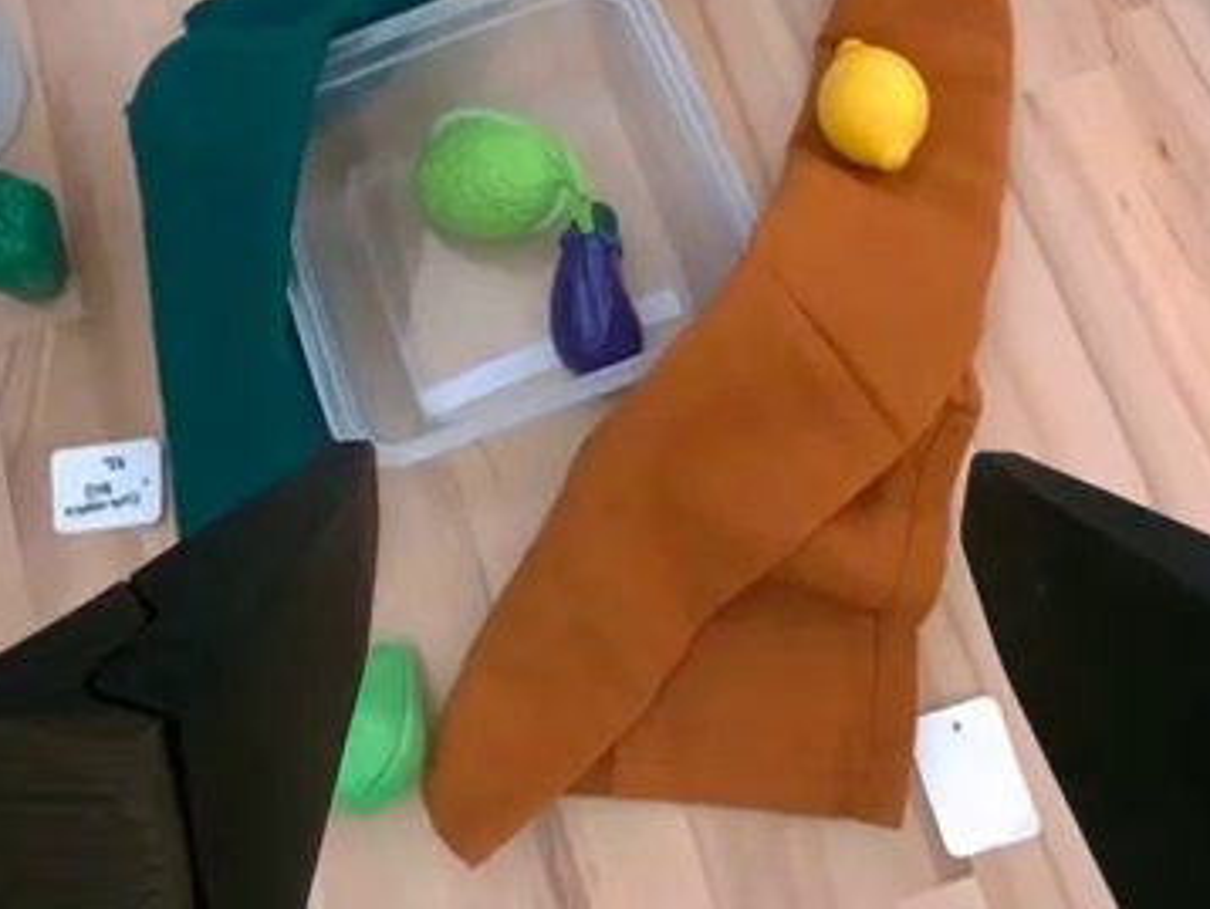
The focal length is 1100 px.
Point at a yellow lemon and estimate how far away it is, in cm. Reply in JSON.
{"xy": [870, 106], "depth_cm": 43.9}
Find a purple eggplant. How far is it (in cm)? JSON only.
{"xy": [593, 292], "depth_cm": 43.1}
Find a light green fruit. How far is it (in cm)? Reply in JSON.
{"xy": [491, 174], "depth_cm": 43.4}
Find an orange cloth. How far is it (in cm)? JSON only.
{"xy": [806, 505], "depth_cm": 38.7}
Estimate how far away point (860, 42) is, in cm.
46.7
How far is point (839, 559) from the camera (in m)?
0.387
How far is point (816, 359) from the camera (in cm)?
38.3
